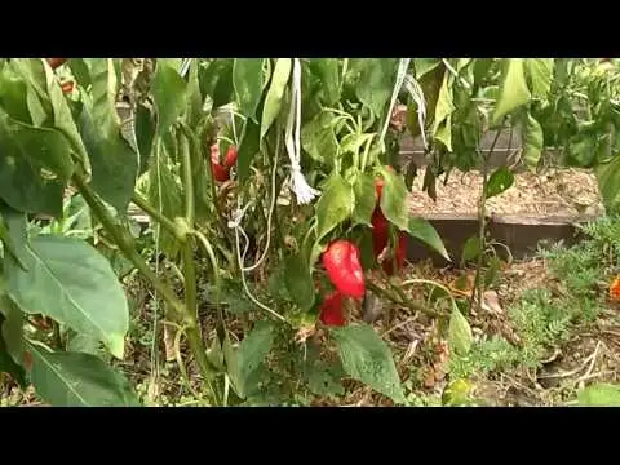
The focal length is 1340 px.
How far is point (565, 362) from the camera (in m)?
2.939
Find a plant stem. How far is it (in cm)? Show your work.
Pixel: (190, 274)
Opposite edges: (180, 132), (216, 403)
Size in the image = √((216 - 180)² + (403 - 132)²) = 273 px
Real size ≈ 39.4 cm
Distance = focal length × real size / size in the image = 1340 × 39.4 / 273 = 193.4 cm
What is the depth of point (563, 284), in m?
3.195
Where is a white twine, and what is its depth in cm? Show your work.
Pixel: (296, 141)
Opposite edges: (293, 60), (301, 203)
Size in the image = √((301 - 293)² + (203 - 60)²) = 143 px
Real size ≈ 19.2 cm
Distance = focal length × real size / size in the image = 1340 × 19.2 / 143 = 179.9 cm
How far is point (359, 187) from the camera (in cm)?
176.7
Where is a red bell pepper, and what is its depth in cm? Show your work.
Pixel: (345, 268)
Opposite edges: (335, 240), (357, 297)
Size in the image = √((357 - 335)² + (297 - 240)²) = 61 px
Real size ≈ 8.6 cm
Distance = focal length × real size / size in the image = 1340 × 8.6 / 61 = 188.9 cm
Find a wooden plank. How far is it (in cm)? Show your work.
Pixel: (497, 231)
Opposite edges: (408, 244), (596, 218)
Size in the image = √((596 - 408)² + (244 - 218)²) = 190 px
Real size ≈ 47.7 cm
Distance = focal length × real size / size in the image = 1340 × 47.7 / 190 = 336.4 cm
